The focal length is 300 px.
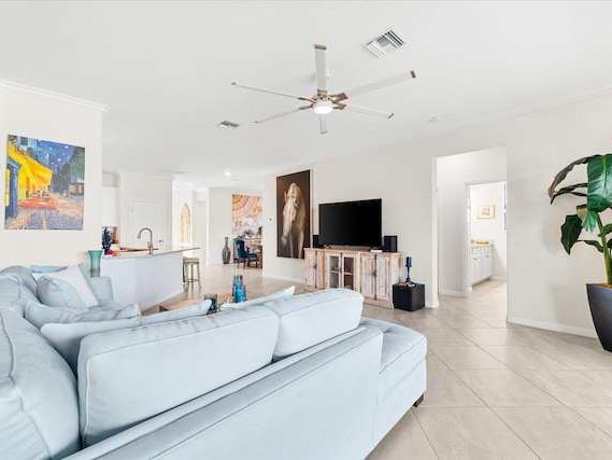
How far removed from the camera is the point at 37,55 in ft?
8.76

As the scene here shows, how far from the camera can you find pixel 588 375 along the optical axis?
2381 millimetres

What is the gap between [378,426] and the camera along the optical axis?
1.56 m

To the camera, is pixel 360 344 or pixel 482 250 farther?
pixel 482 250

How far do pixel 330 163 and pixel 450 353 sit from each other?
165 inches

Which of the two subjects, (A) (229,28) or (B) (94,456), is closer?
(B) (94,456)

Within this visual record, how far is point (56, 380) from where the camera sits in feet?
2.53

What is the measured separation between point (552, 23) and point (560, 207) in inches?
83.0

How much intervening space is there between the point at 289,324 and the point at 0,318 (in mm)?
1014

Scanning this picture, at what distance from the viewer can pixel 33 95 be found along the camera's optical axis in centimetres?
330

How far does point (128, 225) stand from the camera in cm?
772

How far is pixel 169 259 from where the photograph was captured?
5.63 m

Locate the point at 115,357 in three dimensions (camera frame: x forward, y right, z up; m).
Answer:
(0.82, -0.50, -0.34)

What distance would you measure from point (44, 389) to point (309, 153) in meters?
5.59

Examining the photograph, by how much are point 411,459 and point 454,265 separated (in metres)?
4.52

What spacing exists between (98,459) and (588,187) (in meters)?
3.62

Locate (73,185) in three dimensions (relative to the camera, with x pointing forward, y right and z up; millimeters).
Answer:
(3578, -2647, 502)

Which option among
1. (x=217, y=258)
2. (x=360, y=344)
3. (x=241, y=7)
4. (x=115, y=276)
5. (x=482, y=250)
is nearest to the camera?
(x=360, y=344)

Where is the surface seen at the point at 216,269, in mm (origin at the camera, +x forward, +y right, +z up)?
(9323, -2687, -1213)

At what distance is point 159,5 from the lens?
2046 millimetres

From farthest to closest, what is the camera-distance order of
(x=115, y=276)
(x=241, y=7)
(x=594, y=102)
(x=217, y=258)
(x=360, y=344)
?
(x=217, y=258), (x=115, y=276), (x=594, y=102), (x=241, y=7), (x=360, y=344)

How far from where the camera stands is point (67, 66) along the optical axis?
9.26 feet

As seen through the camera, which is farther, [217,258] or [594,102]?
[217,258]
